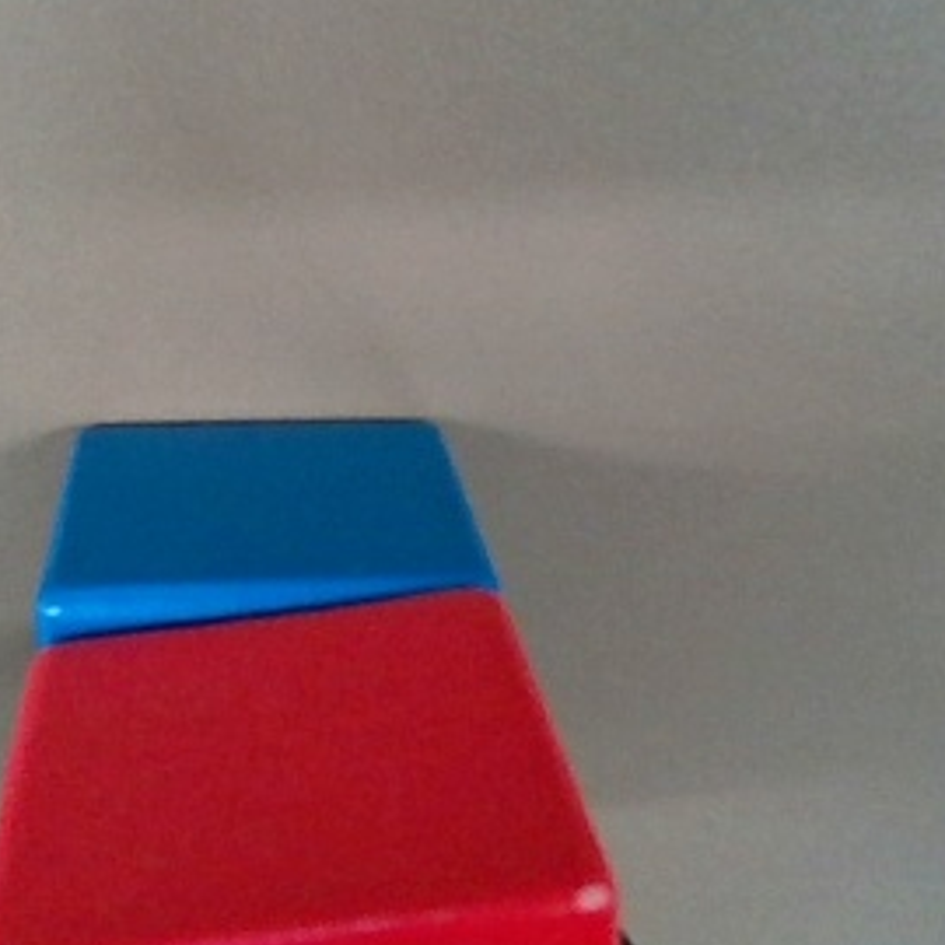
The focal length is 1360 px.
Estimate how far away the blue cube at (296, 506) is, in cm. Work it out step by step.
Real size ≈ 5.1 cm
Endpoints: (52, 538), (462, 486)
Apparent size = √((462 - 52)² + (538 - 486)²) = 413 px
Distance from the camera = focal length × real size / apparent size = 1360 × 5.1 / 413 = 16.8 cm
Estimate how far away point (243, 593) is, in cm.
15.5
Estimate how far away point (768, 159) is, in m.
0.180
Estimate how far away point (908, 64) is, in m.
0.177
